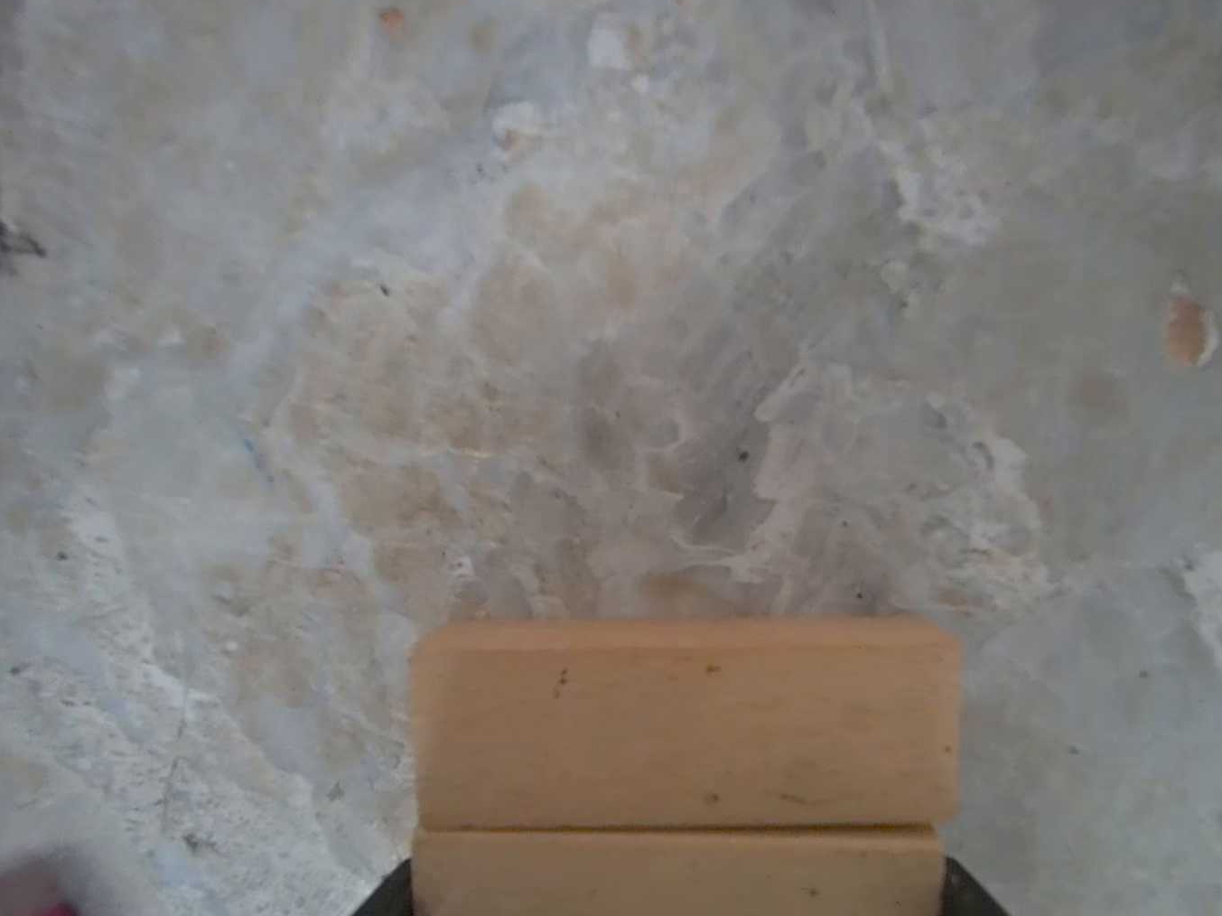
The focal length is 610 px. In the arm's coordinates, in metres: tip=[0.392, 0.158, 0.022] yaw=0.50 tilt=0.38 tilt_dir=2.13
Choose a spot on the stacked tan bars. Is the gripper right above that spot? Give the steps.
Stacked tan bars: at (685, 722)
Where the gripper would land: (670, 894)
Gap right in the image ≈ 0.002 m
Gap up in the image ≈ 0.029 m
Image right, in the arm's axes = (cos(yaw), sin(yaw)) = (cos(0.50), sin(0.50)) = (0.878, 0.479)
Image up, in the arm's axes = (-sin(yaw), cos(yaw)) = (-0.479, 0.878)
Move = gap right * image right + gap up * image up = 0.002 * (0.878, 0.479) + 0.029 * (-0.479, 0.878) = (-0.012, 0.026) m
New position = tip + move = (0.392, 0.158) + (-0.012, 0.026) = (0.380, 0.184) m
Distance to move = sqrt((-0.012)^2 + 0.026^2) = 0.029 m
Lined up (within 0.02 m)? 0.029 >= 0.02, so no
